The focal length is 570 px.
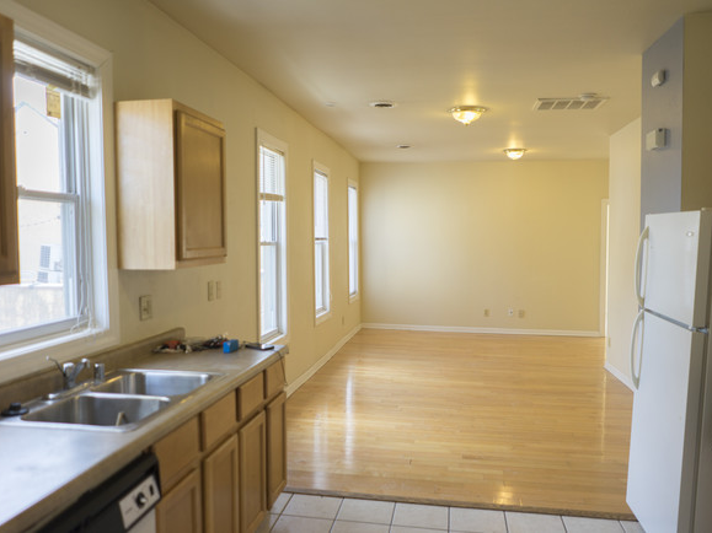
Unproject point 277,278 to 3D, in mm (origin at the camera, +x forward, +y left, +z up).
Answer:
(5120, 708, -105)

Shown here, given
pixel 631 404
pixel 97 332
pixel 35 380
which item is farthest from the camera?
pixel 631 404

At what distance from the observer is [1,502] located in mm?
1268

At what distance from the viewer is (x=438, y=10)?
298cm

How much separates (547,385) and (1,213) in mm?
5403

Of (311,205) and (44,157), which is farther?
(311,205)

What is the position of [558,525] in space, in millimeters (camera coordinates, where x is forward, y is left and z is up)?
(2973, -1054, -1345)

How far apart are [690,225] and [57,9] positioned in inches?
106

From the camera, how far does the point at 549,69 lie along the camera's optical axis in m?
4.00

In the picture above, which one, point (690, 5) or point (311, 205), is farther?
point (311, 205)

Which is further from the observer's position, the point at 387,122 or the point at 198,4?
the point at 387,122

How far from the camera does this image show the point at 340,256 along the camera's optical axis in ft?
24.8

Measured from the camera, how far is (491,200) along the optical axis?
8.80 metres

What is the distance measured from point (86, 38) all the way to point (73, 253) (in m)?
0.90

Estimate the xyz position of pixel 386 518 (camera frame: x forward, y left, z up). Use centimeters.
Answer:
(304, -16, -135)

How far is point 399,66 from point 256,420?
8.53ft

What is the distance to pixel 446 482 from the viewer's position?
348 centimetres

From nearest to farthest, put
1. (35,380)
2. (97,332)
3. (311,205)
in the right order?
(35,380) → (97,332) → (311,205)

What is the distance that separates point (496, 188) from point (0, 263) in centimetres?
798

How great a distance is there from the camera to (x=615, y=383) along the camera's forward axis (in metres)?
5.90

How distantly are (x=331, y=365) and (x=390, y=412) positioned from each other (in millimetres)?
1835

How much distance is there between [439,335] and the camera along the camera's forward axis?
861cm

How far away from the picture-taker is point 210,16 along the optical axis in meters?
3.06
